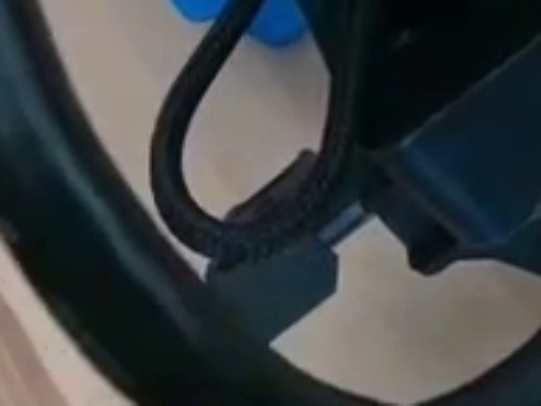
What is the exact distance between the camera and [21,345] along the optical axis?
1.252 feet

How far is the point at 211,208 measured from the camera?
361mm

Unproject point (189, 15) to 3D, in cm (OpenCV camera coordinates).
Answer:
(-2.5, -6.2, 31.8)

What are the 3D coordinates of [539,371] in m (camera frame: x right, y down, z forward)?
(0.024, 0.015, 0.078)

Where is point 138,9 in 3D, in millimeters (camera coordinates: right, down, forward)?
(-51, -81, 405)

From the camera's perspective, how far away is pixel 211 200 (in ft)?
1.189

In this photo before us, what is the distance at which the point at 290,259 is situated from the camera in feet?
0.709

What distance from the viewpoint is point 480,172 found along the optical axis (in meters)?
0.155

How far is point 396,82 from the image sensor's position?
159 mm

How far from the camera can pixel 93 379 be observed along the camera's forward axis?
0.364 metres

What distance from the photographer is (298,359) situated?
12.98 inches

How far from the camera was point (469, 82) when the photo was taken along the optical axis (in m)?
0.147
